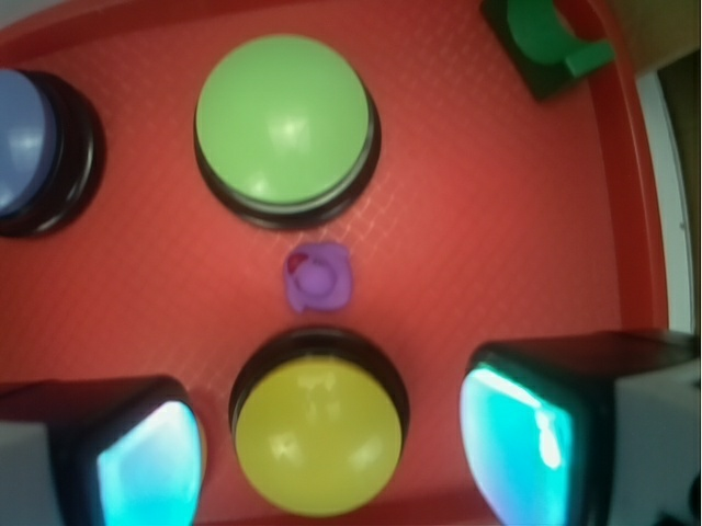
How far away from the viewer does point (679, 194) sit?
Options: 900mm | 1940mm | 417mm | 193mm
Answer:
193mm
How far away from the viewer does point (389, 388) sit?
Options: 608mm | 246mm | 387mm | 157mm
Answer:
157mm
How far away from the viewer does point (622, 274) sit?
Options: 459mm | 291mm | 184mm | 725mm
Answer:
184mm
How far away from the viewer does point (60, 192) sit?
Options: 274mm | 159mm
Answer:
159mm
How far away from the viewer does point (148, 238) sit?
Options: 89mm | 176mm
Answer:
176mm
